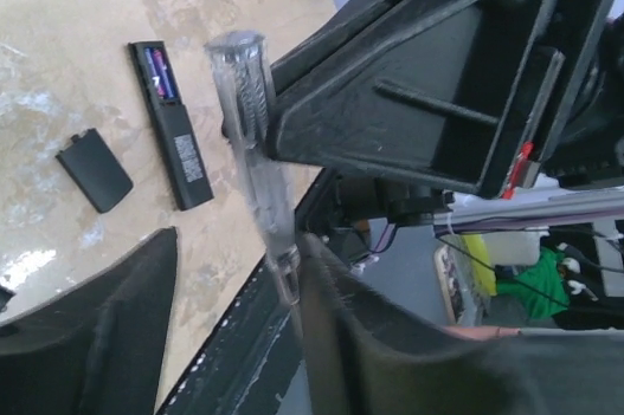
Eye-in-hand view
the small black cover at pixel 89,161 end-to-end length - 5.9 centimeters
distance camera to the small black cover at pixel 89,161 - 33.9 centimeters
